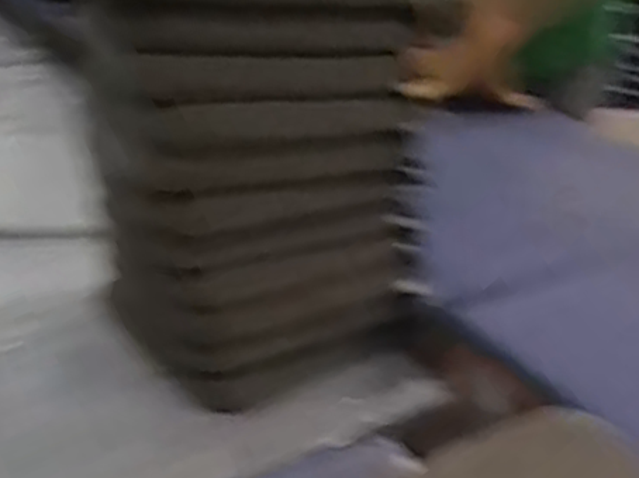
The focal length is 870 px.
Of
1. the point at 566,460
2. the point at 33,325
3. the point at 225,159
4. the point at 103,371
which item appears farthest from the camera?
the point at 33,325

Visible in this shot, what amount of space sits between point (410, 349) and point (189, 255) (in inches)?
16.70

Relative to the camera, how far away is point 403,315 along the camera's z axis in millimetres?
1443

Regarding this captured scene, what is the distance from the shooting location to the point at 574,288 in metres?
1.451

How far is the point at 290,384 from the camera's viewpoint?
1408mm

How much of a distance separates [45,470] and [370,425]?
0.479 m

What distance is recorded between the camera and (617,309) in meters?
1.443

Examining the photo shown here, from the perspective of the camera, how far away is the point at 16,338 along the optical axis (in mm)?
1499

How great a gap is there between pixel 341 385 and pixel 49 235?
2.498ft

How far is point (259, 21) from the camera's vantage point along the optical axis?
4.368 ft

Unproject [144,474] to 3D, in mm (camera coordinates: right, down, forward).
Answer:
(-243, 327, 1203)

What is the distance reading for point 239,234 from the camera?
1300 mm

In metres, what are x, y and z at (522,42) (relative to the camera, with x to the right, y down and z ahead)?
(0.560, -0.541, 2.431)

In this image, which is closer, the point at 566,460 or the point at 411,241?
the point at 566,460

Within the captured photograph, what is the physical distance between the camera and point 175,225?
49.60 inches

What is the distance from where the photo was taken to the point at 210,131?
1.192 m

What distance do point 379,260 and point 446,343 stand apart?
0.208 metres

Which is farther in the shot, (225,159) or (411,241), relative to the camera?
(411,241)

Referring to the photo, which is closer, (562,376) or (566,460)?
(566,460)

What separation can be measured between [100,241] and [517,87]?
53.14 inches

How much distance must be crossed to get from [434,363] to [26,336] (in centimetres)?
70.5

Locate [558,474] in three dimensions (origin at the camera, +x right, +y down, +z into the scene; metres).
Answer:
(0.274, 0.271, 1.011)

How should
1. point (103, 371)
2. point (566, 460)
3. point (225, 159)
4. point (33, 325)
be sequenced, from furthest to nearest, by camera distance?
point (33, 325)
point (103, 371)
point (225, 159)
point (566, 460)
